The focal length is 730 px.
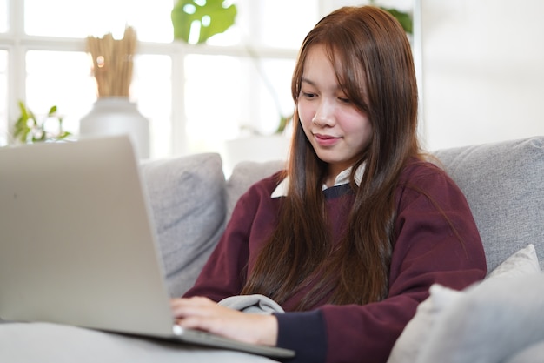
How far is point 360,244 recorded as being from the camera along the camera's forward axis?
4.07 feet

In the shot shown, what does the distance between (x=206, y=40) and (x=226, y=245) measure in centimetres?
250

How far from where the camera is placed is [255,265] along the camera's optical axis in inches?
53.2

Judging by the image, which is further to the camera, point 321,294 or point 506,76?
point 506,76

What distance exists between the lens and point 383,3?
13.3 ft

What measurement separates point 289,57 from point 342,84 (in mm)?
2963

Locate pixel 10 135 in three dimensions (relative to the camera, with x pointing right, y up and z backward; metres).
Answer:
(-1.26, 0.22, -3.49)

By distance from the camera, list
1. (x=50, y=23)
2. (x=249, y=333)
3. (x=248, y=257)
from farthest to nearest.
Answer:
(x=50, y=23), (x=248, y=257), (x=249, y=333)

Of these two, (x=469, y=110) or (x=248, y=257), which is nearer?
(x=248, y=257)

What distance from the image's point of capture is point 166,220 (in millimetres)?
1800

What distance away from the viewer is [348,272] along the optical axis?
122 centimetres

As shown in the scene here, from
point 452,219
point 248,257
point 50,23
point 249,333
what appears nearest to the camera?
point 249,333

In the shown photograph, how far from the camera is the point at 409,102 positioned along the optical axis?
138cm

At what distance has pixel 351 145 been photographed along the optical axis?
138cm

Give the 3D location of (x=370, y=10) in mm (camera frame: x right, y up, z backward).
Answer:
(190, 327, -1394)

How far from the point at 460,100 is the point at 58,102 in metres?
2.04

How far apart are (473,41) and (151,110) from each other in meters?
1.76

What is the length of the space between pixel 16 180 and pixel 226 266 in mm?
583

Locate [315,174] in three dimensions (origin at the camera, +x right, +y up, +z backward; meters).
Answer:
(0.09, 0.01, -1.49)

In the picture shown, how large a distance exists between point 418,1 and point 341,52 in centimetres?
219

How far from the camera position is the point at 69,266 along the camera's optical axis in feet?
3.01

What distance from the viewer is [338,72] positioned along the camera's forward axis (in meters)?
1.33

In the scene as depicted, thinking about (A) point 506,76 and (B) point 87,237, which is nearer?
(B) point 87,237
